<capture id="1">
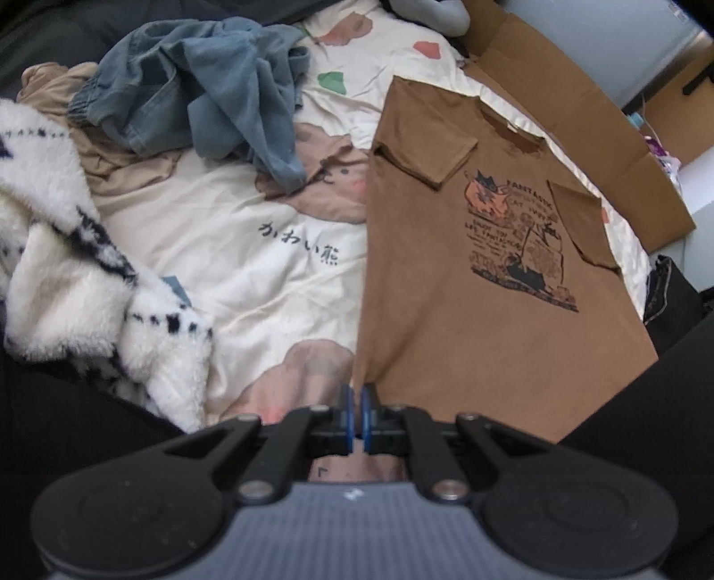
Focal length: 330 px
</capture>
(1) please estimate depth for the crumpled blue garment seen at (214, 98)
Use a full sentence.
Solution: Relative to the camera, the crumpled blue garment seen at (214, 98) sits at a depth of 28 cm.
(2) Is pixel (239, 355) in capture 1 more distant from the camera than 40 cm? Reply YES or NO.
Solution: NO
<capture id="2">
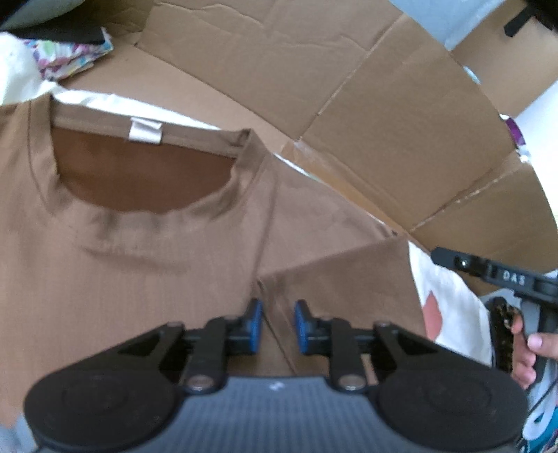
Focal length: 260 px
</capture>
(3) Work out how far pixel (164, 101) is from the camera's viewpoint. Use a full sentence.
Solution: From the viewpoint of this photo, pixel (164, 101) is 23 cm away.
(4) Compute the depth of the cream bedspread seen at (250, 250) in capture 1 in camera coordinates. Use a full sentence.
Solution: Seen from the camera, the cream bedspread seen at (250, 250) in capture 1 lies at a depth of 34 cm.
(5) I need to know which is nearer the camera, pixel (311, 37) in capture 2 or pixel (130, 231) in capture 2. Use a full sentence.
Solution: Weighing pixel (311, 37) in capture 2 against pixel (130, 231) in capture 2 for camera distance, the nearer is pixel (130, 231) in capture 2.
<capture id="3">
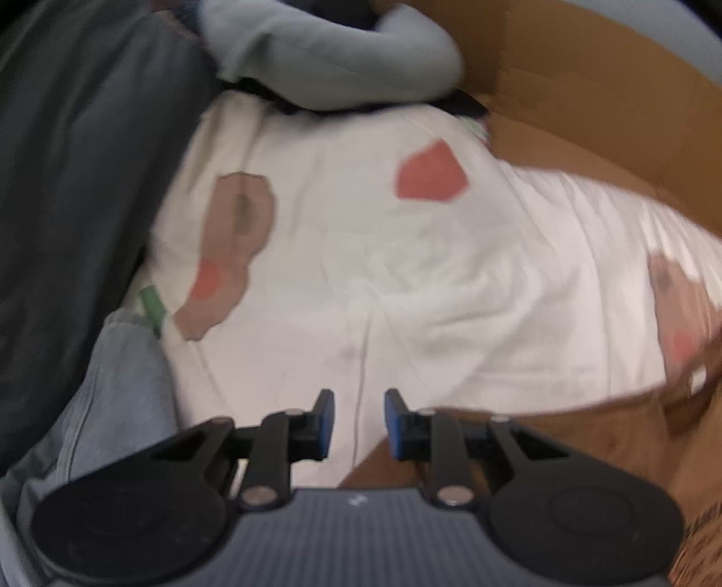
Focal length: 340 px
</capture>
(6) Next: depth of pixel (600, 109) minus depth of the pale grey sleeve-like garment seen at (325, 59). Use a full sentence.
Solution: Depth-wise, pixel (600, 109) exceeds the pale grey sleeve-like garment seen at (325, 59) by 9 cm.
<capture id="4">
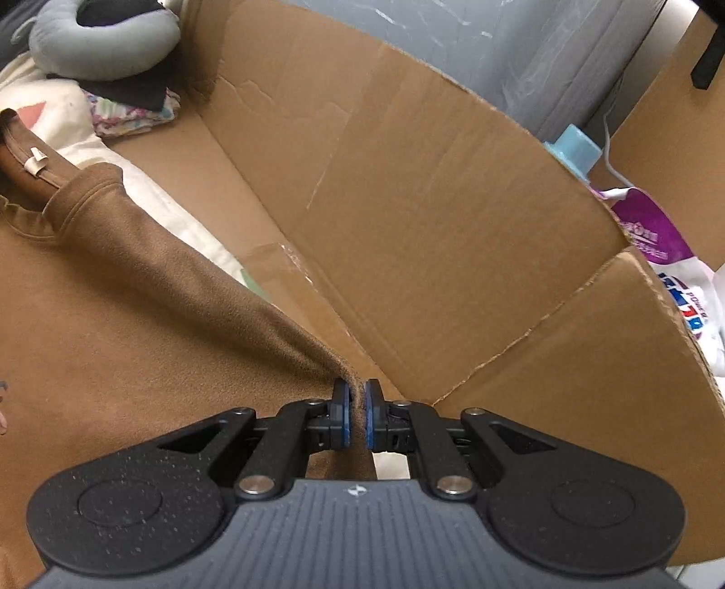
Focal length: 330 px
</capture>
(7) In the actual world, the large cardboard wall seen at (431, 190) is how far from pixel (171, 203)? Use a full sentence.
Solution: The large cardboard wall seen at (431, 190) and pixel (171, 203) are 25 cm apart.
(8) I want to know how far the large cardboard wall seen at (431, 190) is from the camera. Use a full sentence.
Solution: Seen from the camera, the large cardboard wall seen at (431, 190) lies at a depth of 22 cm.
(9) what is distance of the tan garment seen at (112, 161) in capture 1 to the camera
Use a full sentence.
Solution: From where the picture was taken, the tan garment seen at (112, 161) in capture 1 is about 28 cm away.
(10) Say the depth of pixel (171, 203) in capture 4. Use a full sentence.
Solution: The distance from the camera to pixel (171, 203) in capture 4 comes out to 29 cm.
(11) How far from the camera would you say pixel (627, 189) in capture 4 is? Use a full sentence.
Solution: Seen from the camera, pixel (627, 189) in capture 4 lies at a depth of 16 cm.
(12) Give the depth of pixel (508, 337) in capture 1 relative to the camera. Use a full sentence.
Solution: Seen from the camera, pixel (508, 337) in capture 1 lies at a depth of 40 cm.
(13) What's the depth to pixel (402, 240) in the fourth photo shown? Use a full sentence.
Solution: From where the picture was taken, pixel (402, 240) in the fourth photo shown is about 25 cm away.
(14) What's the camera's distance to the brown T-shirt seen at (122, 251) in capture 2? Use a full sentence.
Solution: From the lens, the brown T-shirt seen at (122, 251) in capture 2 is about 12 cm away.
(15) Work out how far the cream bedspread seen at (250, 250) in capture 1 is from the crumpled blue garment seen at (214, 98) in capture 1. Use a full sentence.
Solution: The estimated distance from the crumpled blue garment seen at (214, 98) in capture 1 to the cream bedspread seen at (250, 250) in capture 1 is 18 cm.
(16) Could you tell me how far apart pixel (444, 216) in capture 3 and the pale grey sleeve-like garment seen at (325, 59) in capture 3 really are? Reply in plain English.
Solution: Straight-line distance, pixel (444, 216) in capture 3 to the pale grey sleeve-like garment seen at (325, 59) in capture 3: 17 cm.
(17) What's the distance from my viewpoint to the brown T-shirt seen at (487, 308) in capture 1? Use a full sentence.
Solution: The brown T-shirt seen at (487, 308) in capture 1 is at a depth of 41 cm.
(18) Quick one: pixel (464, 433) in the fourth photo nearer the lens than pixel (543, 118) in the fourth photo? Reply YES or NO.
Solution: YES
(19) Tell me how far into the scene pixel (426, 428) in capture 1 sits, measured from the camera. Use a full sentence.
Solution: Pixel (426, 428) in capture 1 has a depth from the camera of 9 cm.
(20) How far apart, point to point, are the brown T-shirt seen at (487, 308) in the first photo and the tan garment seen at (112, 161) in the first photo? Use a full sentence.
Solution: The brown T-shirt seen at (487, 308) in the first photo and the tan garment seen at (112, 161) in the first photo sit about 51 cm from each other.
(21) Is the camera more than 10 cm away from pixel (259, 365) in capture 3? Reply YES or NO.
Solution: YES
